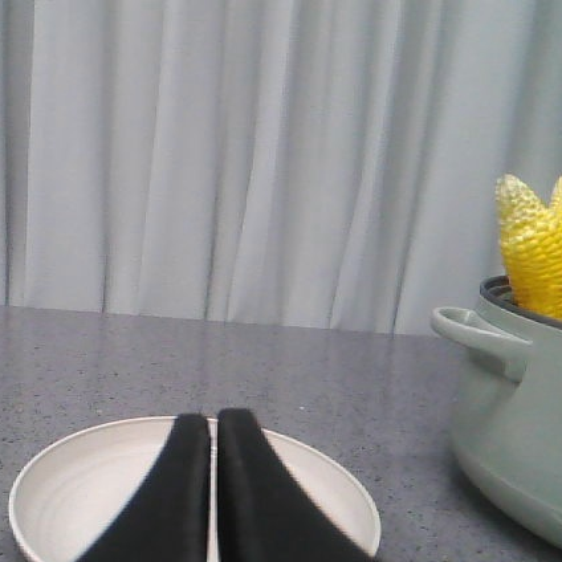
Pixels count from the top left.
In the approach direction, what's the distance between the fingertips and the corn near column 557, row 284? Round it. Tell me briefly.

Looks like 24 centimeters.

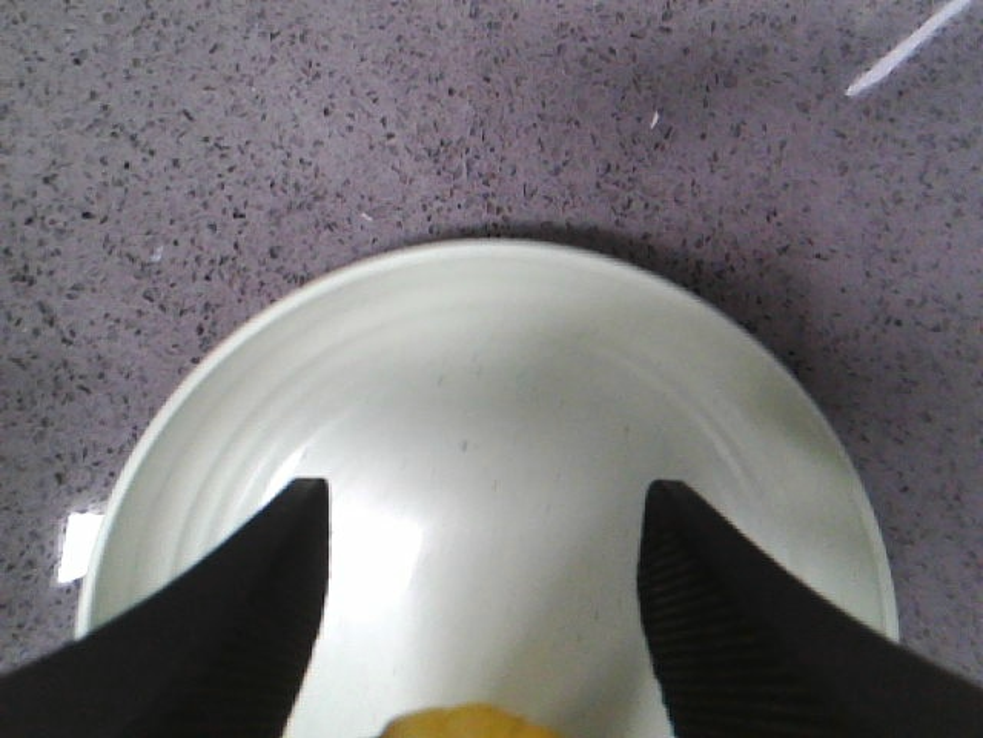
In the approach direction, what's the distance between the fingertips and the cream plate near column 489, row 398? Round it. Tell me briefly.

Looks like 8 centimeters.

